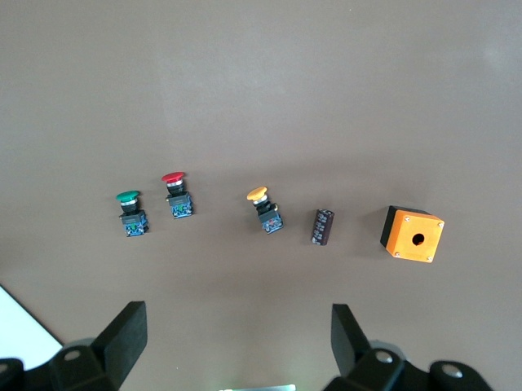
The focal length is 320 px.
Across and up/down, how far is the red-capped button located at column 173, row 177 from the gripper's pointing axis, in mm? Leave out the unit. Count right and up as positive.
(-140, 49)
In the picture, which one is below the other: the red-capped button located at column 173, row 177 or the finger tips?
the finger tips
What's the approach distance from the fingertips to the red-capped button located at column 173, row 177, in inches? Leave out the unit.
15.4
